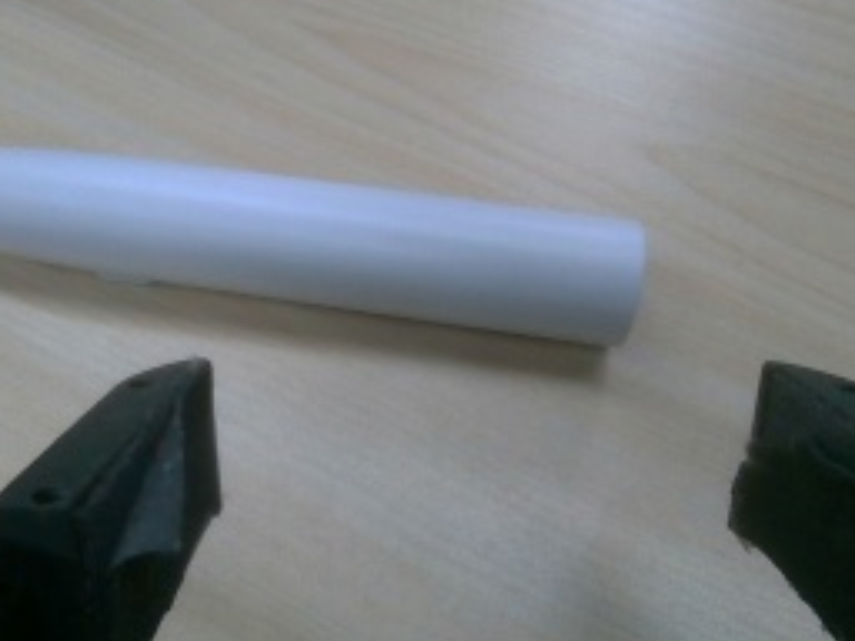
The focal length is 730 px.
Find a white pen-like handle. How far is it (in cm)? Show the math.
Pixel: (405, 255)
Edges: (166, 279), (181, 166)
Size in pixels = sqrt((181 - 166)**2 + (279 - 166)**2) = 114 px
Real size ~ 2.3 cm
Depth = focal length * real size / size in pixels = 730 * 2.3 / 114 = 14.7 cm
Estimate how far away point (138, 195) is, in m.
0.144
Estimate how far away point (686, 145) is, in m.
0.186
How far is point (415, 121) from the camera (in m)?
0.186
